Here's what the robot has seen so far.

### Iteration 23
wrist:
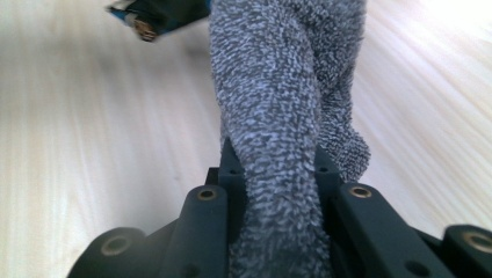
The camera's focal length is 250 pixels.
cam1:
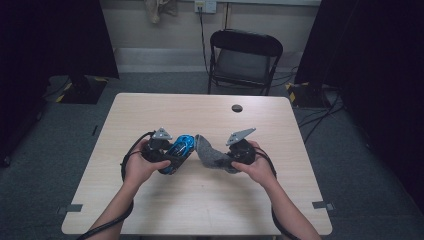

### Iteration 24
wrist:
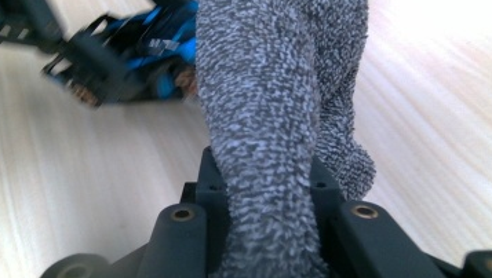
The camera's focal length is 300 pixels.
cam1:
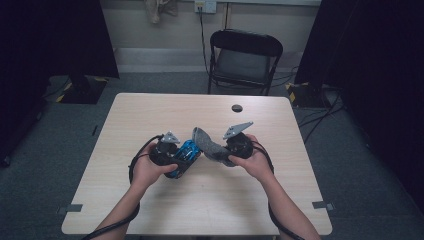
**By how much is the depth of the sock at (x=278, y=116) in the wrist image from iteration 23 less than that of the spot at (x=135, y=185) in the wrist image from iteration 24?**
0.117 m.

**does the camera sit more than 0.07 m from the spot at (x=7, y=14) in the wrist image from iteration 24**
Yes.

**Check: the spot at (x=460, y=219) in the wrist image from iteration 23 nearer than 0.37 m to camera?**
Yes.

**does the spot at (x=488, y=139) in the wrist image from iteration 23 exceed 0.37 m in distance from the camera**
No.

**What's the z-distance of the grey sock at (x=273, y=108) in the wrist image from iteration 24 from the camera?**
Around 0.082 m.

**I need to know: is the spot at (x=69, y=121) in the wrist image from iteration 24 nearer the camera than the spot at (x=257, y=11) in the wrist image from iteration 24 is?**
No.

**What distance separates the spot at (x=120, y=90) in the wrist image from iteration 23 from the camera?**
Around 0.232 m.

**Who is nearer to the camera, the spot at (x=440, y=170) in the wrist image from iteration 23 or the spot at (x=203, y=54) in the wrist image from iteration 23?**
The spot at (x=440, y=170) in the wrist image from iteration 23.

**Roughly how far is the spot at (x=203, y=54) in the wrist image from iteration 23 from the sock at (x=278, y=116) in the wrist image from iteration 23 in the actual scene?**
Around 0.182 m.

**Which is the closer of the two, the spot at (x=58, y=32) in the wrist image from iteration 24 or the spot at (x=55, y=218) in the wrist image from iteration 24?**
The spot at (x=58, y=32) in the wrist image from iteration 24.

